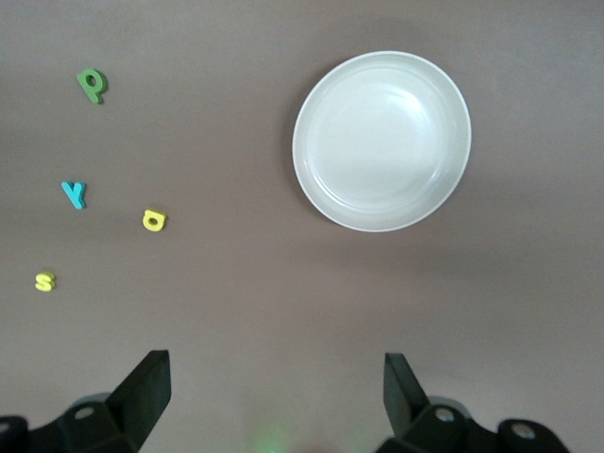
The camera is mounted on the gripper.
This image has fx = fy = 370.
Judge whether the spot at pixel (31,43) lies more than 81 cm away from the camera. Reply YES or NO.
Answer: NO
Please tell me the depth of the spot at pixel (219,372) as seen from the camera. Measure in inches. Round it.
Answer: about 21 in
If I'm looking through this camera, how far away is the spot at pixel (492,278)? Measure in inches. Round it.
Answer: about 19 in
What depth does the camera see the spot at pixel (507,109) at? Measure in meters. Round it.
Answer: about 0.41 m
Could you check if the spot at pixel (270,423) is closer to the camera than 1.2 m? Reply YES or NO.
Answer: YES
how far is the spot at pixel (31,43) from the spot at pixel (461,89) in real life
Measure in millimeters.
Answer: about 468 mm
